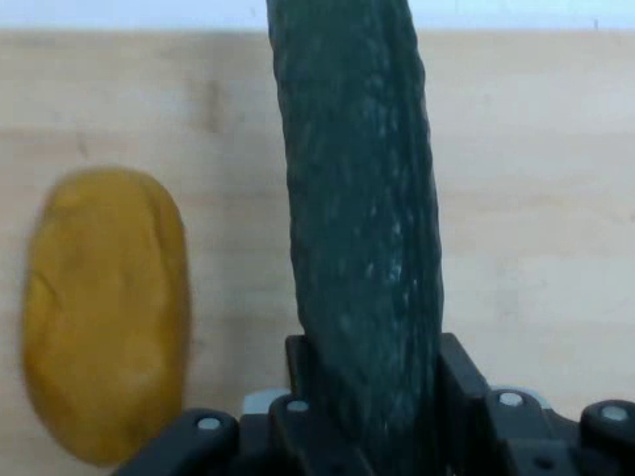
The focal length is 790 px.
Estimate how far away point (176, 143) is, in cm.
30.2
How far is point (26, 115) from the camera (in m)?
0.308
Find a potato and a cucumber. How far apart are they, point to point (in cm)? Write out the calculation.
Potato: at (103, 310), depth ~ 23.2 cm
Cucumber: at (356, 238), depth ~ 16.8 cm
Difference across the image ~ 6.7 cm
Depth difference = 23.2 - 16.8 = 6.4 cm
Distance = sqrt(difference across the image**2 + depth difference**2) = sqrt(6.7**2 + 6.4**2) = 9.3 cm
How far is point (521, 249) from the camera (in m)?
0.286
